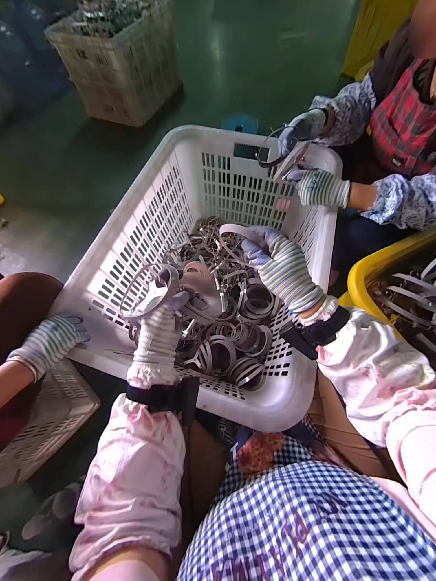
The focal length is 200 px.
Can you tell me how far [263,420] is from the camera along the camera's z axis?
1.211 feet

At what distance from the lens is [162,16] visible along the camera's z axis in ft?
4.242

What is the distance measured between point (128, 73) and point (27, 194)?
927mm

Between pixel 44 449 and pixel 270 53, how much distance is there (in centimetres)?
315.5

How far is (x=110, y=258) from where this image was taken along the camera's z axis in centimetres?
58.2

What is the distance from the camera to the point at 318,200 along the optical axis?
533 millimetres

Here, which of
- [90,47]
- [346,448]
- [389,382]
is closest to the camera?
[389,382]

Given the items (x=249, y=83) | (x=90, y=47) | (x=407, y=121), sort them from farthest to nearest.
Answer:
(x=249, y=83) → (x=90, y=47) → (x=407, y=121)

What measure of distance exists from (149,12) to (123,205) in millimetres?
1527

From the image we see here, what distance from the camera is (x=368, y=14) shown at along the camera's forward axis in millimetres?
1354

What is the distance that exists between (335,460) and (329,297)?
284 mm

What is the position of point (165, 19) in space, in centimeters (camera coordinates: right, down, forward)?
(-33.8, -173.8, 131.1)

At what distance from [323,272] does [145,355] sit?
1.400 feet

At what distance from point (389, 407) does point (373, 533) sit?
0.463 feet

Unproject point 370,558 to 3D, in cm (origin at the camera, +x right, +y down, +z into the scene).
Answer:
(11.6, 20.3, 15.5)

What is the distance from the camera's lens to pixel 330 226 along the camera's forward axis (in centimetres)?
53.8

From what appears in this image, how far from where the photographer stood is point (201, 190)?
3.053ft

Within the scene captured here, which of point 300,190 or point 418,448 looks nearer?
point 418,448

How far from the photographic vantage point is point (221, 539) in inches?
8.15

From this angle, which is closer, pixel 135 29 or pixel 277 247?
pixel 277 247

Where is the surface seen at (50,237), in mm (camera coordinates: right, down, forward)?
(-892, -282, 1091)

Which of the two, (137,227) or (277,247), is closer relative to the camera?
(277,247)

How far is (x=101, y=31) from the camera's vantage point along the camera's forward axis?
112.3cm
